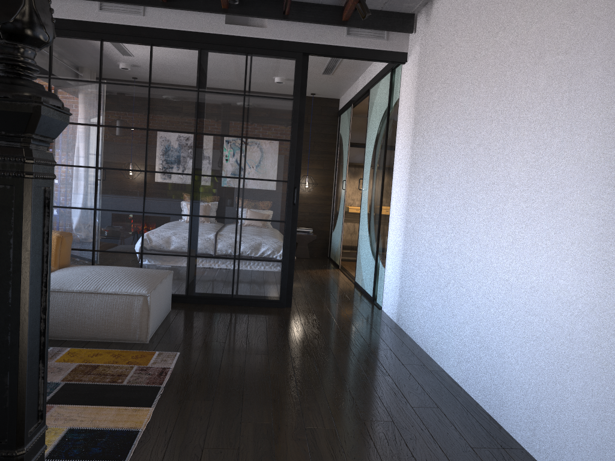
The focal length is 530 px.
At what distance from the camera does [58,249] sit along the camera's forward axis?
4277mm

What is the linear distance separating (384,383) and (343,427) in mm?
695

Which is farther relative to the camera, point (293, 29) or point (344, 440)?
point (293, 29)

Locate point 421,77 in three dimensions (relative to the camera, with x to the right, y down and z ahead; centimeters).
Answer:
(95, -131, 443)

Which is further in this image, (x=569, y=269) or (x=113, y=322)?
(x=113, y=322)

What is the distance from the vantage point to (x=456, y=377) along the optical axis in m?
3.30

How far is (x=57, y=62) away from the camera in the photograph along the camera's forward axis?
4.67 m

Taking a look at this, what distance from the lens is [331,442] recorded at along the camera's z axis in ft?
7.81

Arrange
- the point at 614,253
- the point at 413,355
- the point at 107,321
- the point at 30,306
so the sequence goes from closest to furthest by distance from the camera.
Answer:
the point at 30,306 → the point at 614,253 → the point at 107,321 → the point at 413,355

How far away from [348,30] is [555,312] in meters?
3.44

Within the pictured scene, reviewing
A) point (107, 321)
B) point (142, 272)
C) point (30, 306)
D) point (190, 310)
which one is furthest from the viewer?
point (190, 310)

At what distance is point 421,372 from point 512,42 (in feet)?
6.69

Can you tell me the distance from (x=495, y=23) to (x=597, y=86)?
1163mm

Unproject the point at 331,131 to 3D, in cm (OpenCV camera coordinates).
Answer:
(41, -176, 914)

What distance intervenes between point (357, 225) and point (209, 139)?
4.86m

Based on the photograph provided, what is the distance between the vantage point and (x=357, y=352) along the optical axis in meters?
3.77

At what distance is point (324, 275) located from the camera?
7.21 meters

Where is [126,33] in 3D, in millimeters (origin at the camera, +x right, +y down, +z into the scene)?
(-1591, -1759, 4679)

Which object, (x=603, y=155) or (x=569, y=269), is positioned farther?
(x=569, y=269)

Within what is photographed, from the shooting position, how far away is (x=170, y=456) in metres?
2.16

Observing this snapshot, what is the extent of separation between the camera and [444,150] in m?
3.78

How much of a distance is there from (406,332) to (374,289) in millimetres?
1219

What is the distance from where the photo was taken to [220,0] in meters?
4.51
